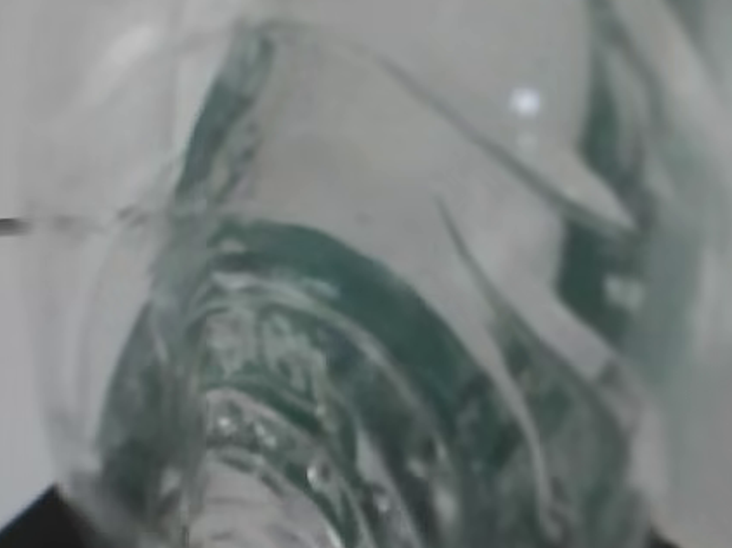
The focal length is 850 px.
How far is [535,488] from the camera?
0.095 metres

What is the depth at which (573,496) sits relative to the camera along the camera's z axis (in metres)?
0.094

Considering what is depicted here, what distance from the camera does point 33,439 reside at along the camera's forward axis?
0.406 m

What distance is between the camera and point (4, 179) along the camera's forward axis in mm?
357

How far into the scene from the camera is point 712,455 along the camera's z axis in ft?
0.776

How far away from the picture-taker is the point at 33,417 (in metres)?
0.403

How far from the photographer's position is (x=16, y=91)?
1.150 feet

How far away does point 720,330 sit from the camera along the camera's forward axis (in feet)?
0.756
